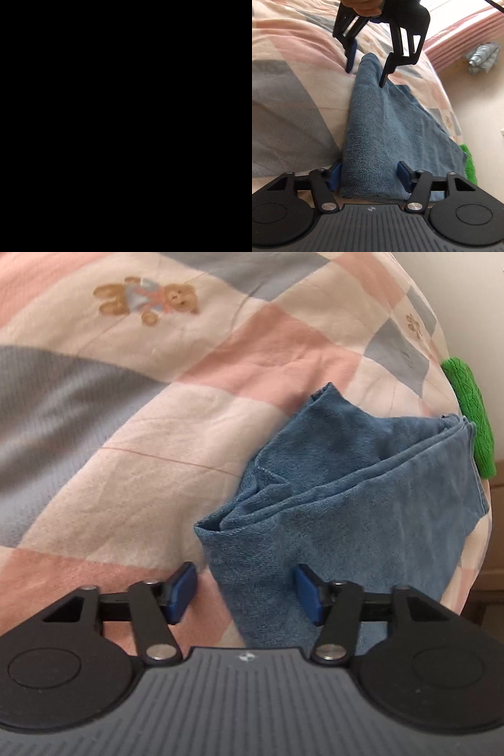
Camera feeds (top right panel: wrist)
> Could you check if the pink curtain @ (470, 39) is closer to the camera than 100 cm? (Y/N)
N
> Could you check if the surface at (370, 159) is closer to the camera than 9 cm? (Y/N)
N
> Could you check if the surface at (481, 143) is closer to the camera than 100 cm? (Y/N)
N
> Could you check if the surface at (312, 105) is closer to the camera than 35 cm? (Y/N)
Y
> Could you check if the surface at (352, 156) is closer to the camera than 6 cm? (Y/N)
N
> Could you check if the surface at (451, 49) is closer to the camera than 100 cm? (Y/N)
N
